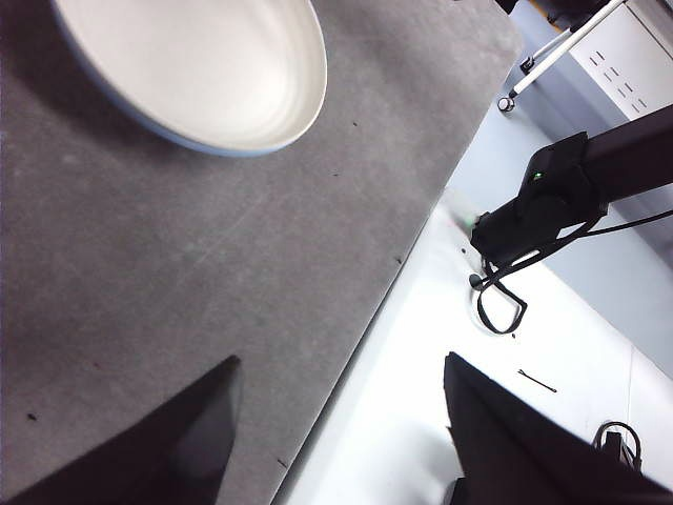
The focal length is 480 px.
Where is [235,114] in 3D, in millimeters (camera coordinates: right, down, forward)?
(-93, -119, 409)

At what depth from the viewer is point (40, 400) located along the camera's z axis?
277 millimetres

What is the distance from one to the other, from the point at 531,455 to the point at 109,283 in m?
0.310

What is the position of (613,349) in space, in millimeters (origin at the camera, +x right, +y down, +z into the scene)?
(338, 122, 604)

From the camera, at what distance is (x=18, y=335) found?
28.3cm

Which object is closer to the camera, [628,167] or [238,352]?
[238,352]

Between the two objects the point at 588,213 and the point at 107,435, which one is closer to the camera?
the point at 107,435

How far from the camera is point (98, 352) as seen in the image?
0.992ft

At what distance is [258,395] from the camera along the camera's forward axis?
34.6 centimetres

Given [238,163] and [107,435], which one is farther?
[238,163]

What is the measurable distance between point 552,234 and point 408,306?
0.150 metres

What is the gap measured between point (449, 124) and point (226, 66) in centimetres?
30.8

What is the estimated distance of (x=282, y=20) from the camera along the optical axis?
1.470 ft

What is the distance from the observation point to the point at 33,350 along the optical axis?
28.4 centimetres

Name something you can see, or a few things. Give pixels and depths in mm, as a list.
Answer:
- plates (201, 63): 400 mm

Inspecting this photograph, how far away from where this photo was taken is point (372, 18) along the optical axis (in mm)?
616

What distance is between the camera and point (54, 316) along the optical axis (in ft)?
0.975

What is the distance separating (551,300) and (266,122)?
39.2cm
